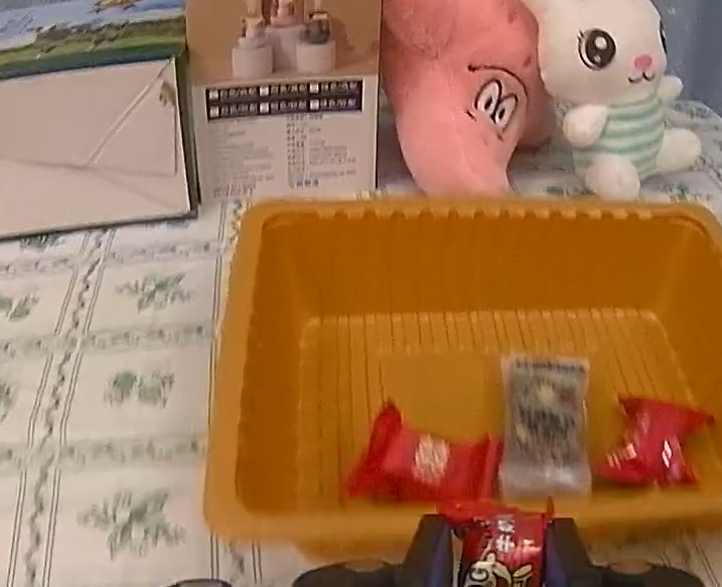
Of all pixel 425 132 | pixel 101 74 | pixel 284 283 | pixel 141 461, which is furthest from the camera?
pixel 425 132

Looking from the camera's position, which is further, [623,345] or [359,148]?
[359,148]

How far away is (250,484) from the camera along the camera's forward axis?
11.19 inches

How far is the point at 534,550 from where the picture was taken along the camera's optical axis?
0.129 metres

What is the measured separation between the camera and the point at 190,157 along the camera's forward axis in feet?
1.691

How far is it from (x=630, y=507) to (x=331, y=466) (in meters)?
0.148

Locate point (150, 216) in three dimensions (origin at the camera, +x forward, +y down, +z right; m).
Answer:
(0.521, -0.055, -0.151)

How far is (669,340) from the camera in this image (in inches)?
16.24

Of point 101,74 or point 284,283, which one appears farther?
point 101,74

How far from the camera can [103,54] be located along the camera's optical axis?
1.512 feet

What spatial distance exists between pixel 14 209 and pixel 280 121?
0.663 feet

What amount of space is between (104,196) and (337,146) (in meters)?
0.171

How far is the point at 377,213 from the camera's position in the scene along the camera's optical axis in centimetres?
40.6

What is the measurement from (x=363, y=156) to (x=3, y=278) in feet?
0.887

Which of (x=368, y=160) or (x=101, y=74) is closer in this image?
(x=101, y=74)

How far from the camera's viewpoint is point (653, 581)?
0.090m

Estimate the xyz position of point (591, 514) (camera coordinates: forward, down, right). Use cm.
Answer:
(25.6, 8.0, 8.3)

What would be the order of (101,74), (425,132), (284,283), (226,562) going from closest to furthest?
(226,562), (284,283), (101,74), (425,132)

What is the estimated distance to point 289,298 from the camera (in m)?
0.412

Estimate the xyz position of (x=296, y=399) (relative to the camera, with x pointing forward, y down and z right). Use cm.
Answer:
(38.4, 5.3, -3.4)

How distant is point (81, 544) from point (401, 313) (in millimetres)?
218

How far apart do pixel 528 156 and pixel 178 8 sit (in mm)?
305

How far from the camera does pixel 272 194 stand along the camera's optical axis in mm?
551
